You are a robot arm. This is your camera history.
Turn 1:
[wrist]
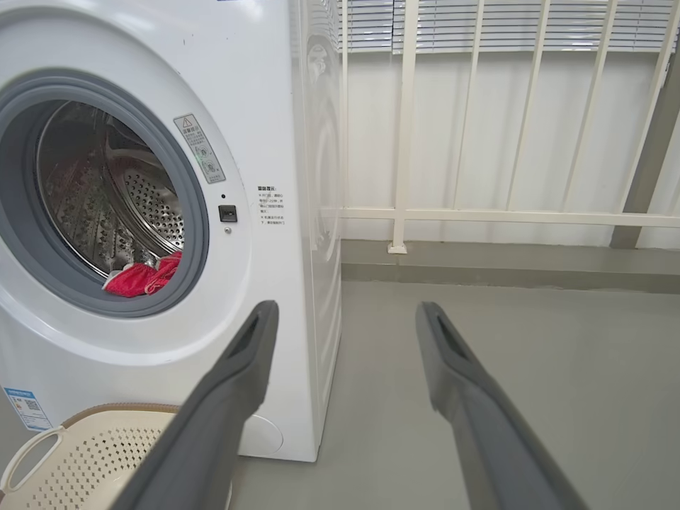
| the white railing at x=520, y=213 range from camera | 1341 millimetres. |
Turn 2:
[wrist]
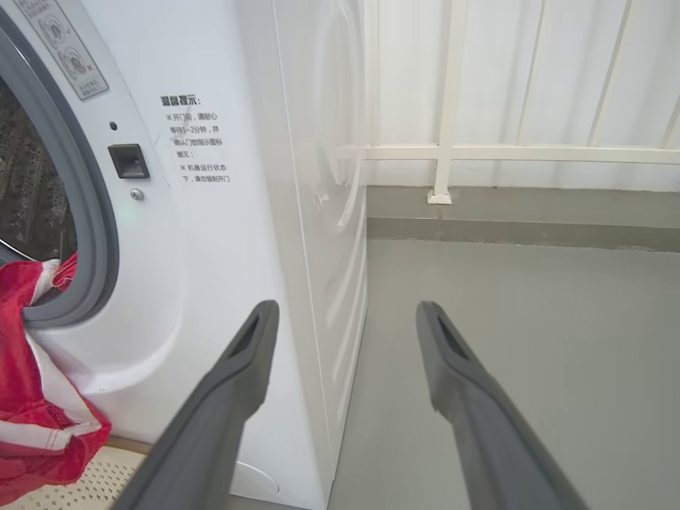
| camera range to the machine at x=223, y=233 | 224 millimetres. |
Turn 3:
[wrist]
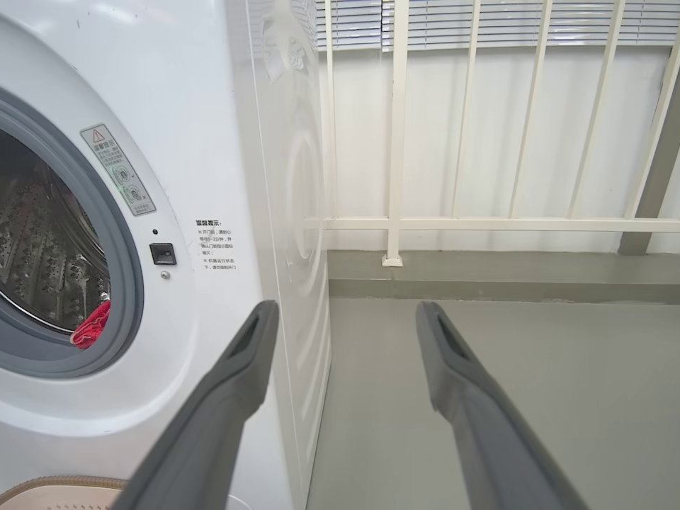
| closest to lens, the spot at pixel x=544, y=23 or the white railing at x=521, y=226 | The spot at pixel x=544, y=23. |
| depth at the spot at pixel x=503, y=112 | 1219 millimetres. |
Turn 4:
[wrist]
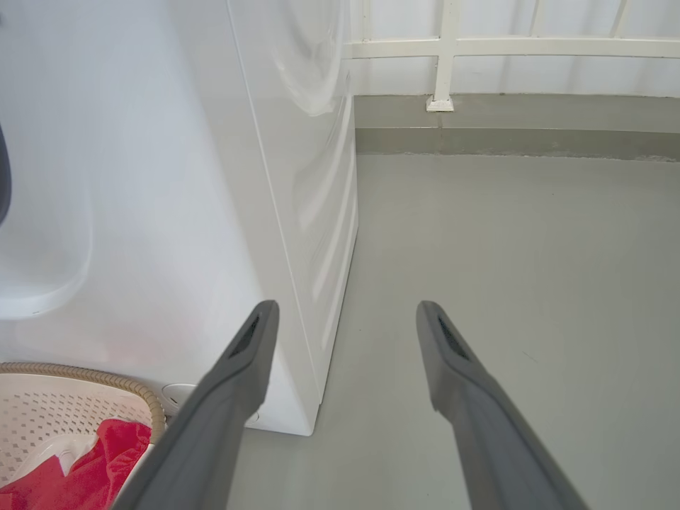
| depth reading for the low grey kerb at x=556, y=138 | 926 millimetres. |
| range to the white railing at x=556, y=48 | 920 millimetres. |
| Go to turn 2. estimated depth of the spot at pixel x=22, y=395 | 341 millimetres. |
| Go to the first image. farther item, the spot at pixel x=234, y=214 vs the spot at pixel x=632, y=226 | The spot at pixel x=632, y=226. |
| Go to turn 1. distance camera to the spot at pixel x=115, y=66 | 410 millimetres. |
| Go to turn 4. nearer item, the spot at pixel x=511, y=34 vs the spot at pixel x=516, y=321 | The spot at pixel x=516, y=321. |
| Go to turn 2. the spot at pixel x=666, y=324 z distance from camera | 737 millimetres. |
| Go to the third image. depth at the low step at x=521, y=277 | 1198 millimetres. |
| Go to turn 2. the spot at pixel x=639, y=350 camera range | 676 millimetres. |
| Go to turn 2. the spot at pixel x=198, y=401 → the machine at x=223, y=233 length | 167 millimetres. |
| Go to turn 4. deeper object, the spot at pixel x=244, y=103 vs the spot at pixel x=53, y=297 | The spot at pixel x=53, y=297. |
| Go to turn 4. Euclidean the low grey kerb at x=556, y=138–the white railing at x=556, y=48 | 229 millimetres. |
